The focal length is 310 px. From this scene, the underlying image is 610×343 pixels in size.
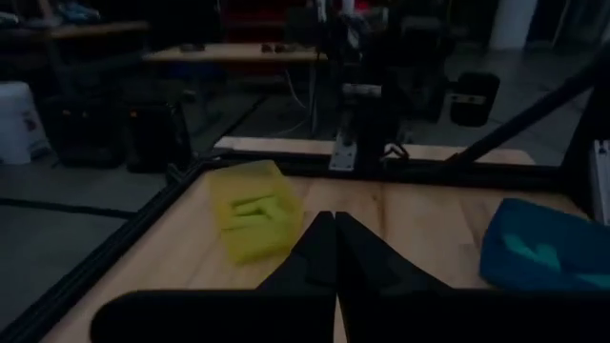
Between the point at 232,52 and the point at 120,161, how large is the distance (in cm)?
133.7

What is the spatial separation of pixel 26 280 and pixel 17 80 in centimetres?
219.3

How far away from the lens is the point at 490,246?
384 millimetres

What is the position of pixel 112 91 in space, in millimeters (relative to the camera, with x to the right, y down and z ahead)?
(-1939, -823, 3055)

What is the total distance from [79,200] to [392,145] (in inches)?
92.10

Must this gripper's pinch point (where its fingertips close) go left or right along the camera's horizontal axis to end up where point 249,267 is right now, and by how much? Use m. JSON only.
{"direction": "left", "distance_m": 0.093}

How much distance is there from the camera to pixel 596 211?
1.611 ft

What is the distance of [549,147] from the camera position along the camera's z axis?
8.636ft

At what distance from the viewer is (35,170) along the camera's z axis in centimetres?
255.1

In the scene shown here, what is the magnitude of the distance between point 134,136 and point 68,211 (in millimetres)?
664

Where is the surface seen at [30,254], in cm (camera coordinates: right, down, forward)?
(-153.3, 44.7, 169.6)

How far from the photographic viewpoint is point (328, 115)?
3134 mm

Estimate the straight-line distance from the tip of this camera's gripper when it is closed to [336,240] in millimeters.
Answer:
28

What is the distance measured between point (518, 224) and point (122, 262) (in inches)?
22.62

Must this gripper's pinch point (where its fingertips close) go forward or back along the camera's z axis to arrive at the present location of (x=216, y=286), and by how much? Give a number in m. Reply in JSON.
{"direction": "forward", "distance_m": 0.303}

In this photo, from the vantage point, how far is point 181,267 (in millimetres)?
444

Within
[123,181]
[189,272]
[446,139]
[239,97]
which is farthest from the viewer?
[239,97]

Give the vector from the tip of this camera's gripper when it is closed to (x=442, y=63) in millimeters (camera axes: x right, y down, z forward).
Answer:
(158, -157, 270)

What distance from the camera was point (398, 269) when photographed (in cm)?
6.6

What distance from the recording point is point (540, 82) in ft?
13.66

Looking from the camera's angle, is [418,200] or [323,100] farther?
[323,100]

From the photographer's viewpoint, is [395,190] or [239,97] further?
[239,97]

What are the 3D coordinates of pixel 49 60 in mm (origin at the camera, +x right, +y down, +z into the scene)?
(-2355, -1040, 2788)

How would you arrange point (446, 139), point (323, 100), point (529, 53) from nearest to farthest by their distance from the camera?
point (446, 139)
point (323, 100)
point (529, 53)

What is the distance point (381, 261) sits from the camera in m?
0.07

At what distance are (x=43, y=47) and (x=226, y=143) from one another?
3.11 m

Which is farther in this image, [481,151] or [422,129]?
[422,129]
